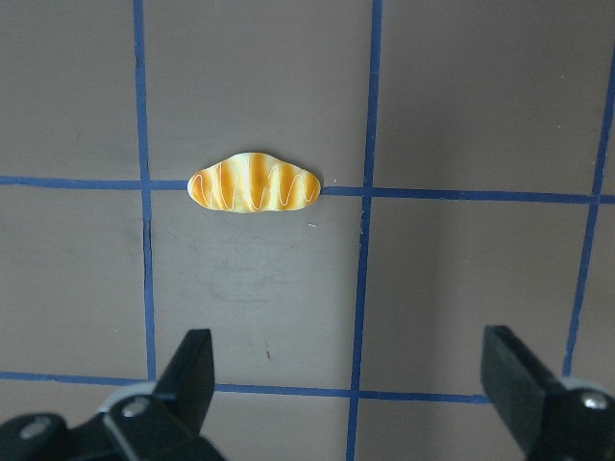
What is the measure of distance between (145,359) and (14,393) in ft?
0.566

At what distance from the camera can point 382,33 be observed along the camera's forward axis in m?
0.451

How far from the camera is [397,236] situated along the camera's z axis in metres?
0.491

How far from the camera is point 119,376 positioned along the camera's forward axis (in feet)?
1.755

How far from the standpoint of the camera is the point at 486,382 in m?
0.142

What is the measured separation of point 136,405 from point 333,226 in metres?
0.400

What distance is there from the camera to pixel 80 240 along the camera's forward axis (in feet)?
1.653

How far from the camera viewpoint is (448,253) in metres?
0.492

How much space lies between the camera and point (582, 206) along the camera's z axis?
477 millimetres

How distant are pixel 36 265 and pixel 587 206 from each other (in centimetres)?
61.1

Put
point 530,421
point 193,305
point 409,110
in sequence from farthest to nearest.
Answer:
point 193,305 > point 409,110 > point 530,421

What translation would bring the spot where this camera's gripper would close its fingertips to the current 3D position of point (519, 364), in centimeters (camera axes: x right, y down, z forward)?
(4.2, -0.3, -4.0)

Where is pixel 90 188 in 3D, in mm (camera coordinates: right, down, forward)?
(-246, -44, 492)

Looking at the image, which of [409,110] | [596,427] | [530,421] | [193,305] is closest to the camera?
[596,427]

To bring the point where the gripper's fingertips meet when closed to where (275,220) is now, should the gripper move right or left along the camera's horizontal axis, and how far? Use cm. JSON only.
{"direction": "left", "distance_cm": 5.5}

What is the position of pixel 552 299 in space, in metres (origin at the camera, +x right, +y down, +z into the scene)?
(0.263, 0.078, 0.498)

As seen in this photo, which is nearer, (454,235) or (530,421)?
(530,421)

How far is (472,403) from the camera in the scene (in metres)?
0.526

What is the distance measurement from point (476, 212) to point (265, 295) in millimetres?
248

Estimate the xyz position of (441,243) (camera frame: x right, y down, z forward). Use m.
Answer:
(0.138, 0.016, 0.490)

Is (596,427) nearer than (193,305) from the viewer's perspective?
Yes

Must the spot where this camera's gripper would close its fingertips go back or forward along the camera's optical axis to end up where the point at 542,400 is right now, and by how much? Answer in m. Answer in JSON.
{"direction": "back", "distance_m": 0.052}

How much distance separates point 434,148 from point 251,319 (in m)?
0.277

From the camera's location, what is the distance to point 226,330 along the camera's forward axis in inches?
20.43

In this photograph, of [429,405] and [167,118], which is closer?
[167,118]

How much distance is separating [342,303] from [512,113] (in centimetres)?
26.9

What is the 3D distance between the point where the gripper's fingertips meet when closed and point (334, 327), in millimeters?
362
